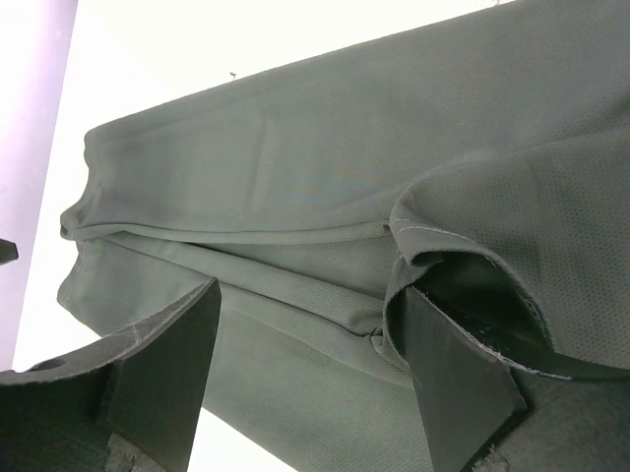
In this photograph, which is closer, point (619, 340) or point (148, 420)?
point (148, 420)

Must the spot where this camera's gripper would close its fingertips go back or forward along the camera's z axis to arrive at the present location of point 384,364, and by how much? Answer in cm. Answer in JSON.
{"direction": "forward", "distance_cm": 1.9}

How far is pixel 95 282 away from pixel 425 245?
0.364 meters

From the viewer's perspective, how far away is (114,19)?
1.500 feet

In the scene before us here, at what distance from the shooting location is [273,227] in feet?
0.754

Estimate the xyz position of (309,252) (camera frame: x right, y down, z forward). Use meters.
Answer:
(-0.002, 0.008, 0.215)

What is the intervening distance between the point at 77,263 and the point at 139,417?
39.8cm

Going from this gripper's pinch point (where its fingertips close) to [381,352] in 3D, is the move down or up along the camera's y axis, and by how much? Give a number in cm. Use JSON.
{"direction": "down", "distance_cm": 2.9}

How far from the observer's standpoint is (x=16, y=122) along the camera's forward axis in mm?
552

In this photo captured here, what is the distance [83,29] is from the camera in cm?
52.5

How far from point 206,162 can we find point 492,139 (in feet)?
0.664

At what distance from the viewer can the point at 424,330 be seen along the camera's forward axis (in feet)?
0.388

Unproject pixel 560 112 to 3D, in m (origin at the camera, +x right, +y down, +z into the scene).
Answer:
(0.094, -0.047, 0.144)

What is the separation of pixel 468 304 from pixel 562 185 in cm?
5.5

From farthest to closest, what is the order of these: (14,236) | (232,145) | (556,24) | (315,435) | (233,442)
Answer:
(14,236)
(232,145)
(233,442)
(315,435)
(556,24)

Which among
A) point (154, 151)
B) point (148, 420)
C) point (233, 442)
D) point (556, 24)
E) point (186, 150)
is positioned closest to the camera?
point (148, 420)

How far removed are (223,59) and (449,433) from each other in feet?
0.971

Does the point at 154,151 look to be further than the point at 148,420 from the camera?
Yes

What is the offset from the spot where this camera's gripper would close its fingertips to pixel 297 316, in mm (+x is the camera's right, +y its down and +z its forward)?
(-6, 21, 56)

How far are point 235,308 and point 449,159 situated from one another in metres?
0.152

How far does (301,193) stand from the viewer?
22.1cm

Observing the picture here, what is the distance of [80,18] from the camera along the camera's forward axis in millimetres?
541

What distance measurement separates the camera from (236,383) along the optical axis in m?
0.237

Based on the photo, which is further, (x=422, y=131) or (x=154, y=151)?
(x=154, y=151)

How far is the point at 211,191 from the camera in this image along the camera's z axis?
27.9cm

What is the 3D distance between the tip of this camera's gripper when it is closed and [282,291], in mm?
70

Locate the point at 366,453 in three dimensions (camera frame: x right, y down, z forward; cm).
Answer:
(2.5, 10.1, 17.8)
